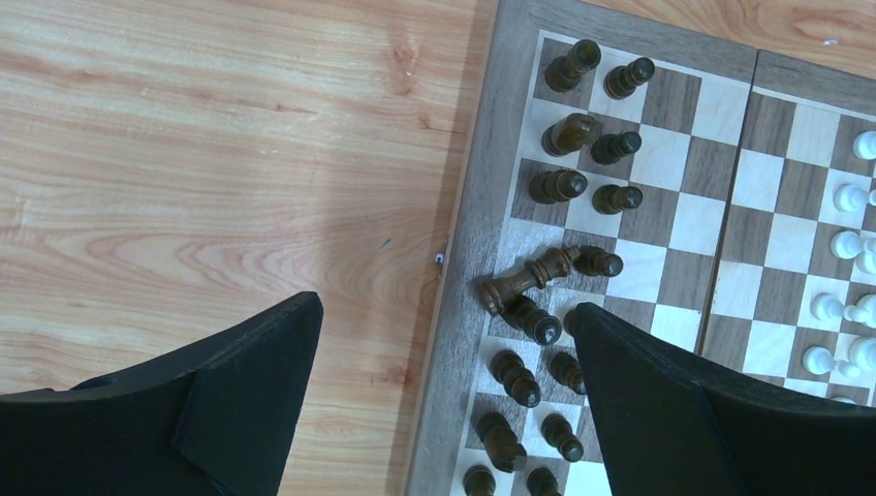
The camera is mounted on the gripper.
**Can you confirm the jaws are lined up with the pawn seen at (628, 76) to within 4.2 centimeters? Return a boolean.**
False

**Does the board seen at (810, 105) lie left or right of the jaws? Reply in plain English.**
Right, that's it.

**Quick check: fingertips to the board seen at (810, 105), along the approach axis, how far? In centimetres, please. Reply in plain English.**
About 14.1 centimeters.

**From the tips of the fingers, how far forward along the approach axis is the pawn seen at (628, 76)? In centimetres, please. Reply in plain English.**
Roughly 11.8 centimeters.

